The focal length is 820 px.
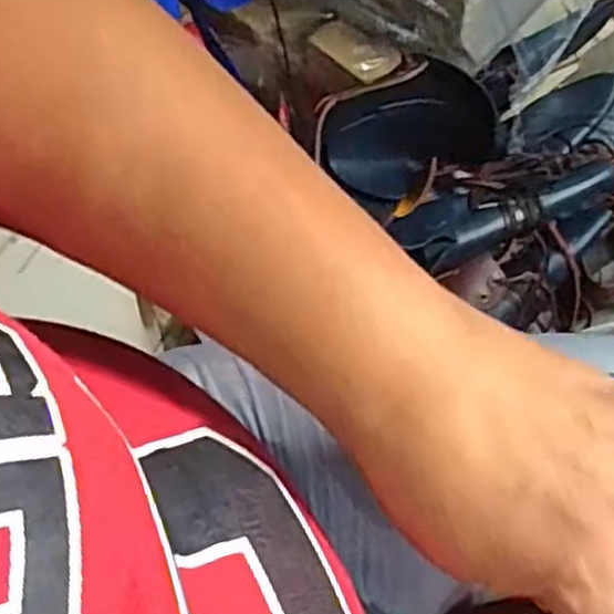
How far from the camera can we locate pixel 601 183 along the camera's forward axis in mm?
700

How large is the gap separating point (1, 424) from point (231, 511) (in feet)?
0.281

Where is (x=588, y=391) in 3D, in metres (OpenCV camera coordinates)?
(0.089, 0.027, 0.253)

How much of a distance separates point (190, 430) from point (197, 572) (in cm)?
5.2

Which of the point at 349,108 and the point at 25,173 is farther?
the point at 349,108

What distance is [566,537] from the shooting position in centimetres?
23.1

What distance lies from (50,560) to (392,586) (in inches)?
7.56

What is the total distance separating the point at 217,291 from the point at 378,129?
0.472 metres

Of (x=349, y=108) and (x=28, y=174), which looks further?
(x=349, y=108)

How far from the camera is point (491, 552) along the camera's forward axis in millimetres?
239

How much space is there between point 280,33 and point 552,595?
0.561 metres

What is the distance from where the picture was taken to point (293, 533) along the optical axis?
243 millimetres

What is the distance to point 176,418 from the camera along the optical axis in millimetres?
252

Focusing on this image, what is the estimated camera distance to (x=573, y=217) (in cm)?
75.7

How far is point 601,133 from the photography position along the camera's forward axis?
78.2 cm

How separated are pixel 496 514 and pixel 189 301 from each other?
110mm

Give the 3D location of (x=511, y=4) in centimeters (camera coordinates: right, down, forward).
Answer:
(16.0, -23.3, 64.6)

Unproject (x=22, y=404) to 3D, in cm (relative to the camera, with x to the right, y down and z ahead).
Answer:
(-5.6, 2.0, 16.8)

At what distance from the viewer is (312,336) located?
0.232 metres

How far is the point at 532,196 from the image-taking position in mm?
693
